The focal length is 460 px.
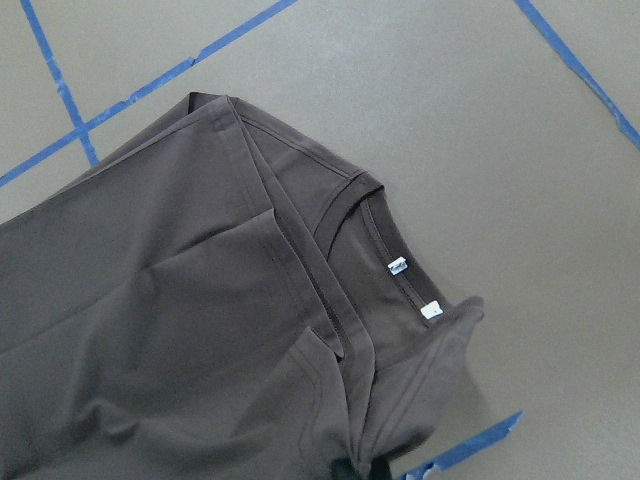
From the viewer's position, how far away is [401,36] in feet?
1.31

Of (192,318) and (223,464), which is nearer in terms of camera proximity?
(223,464)

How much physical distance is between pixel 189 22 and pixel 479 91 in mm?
279

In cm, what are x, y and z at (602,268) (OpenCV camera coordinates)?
(20.2, 2.2, 33.1)

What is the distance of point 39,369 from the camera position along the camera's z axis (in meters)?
0.39

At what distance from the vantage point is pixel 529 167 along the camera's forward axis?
35.6cm

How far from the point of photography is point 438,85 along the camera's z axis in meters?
0.38

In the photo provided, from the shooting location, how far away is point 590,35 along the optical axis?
0.37 meters

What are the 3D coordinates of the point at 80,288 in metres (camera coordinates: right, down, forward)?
(-0.211, 0.044, 0.406)

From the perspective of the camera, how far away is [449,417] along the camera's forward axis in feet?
1.09

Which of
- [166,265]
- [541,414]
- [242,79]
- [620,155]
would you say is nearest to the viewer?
[541,414]

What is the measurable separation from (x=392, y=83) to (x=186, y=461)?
340mm

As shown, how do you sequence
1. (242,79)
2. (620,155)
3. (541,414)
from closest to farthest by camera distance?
(541,414) < (620,155) < (242,79)

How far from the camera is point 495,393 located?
328 millimetres

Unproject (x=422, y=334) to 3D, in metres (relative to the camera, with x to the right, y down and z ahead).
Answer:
(0.074, 0.071, 0.340)

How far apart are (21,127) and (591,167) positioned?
1.690 feet

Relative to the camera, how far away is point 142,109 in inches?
17.10

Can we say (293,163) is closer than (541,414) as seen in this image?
No

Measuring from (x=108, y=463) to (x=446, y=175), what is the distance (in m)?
0.34

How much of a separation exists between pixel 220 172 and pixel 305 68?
0.12 m

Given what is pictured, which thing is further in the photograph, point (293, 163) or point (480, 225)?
point (293, 163)

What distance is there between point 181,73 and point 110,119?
3.18 inches

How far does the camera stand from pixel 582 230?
0.34 meters
